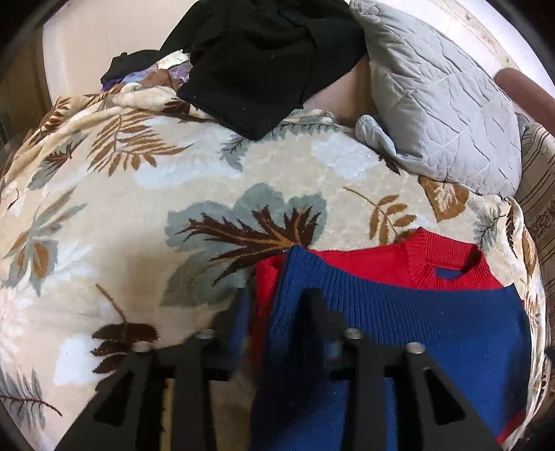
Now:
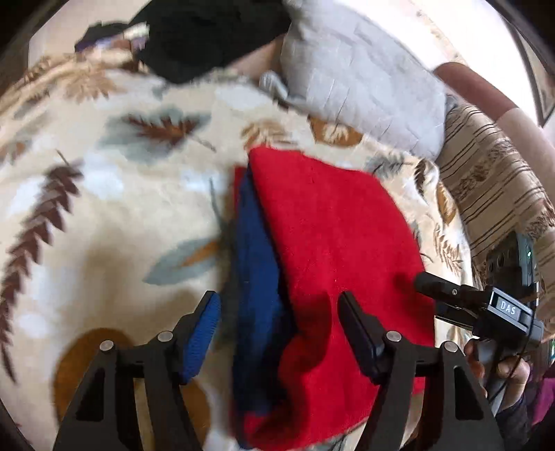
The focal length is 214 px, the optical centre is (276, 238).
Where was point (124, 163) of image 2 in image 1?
hidden
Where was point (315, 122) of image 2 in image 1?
[425, 183]
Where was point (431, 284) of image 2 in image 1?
moved
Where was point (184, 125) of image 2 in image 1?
[294, 225]
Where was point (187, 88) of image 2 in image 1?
[269, 143]
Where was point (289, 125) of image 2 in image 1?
[408, 199]
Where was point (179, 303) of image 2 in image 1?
out of view
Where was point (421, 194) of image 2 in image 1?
[512, 248]
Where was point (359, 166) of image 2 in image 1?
[470, 236]
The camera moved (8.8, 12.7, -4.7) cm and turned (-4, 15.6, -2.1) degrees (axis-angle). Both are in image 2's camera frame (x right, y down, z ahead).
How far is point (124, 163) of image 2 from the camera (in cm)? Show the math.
Same point in image 1: hidden, so can't triangulate
Estimated depth ≈ 16.3 cm
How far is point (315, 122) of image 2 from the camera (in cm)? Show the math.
Same point in image 1: (425, 183)
Lens distortion: too large to triangulate
Estimated depth ≈ 36.8 cm
